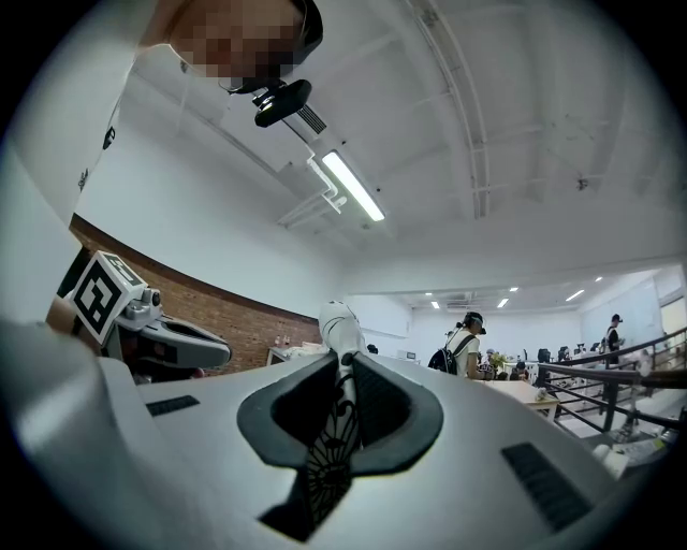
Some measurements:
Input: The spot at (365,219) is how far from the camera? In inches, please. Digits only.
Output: 105.9
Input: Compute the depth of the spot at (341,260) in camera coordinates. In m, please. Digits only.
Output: 3.764
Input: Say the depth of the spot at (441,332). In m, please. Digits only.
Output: 5.204
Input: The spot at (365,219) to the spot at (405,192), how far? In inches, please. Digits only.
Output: 31.2
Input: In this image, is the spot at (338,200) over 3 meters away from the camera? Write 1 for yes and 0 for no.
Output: 0
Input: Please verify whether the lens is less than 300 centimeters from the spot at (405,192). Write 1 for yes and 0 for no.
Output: 1
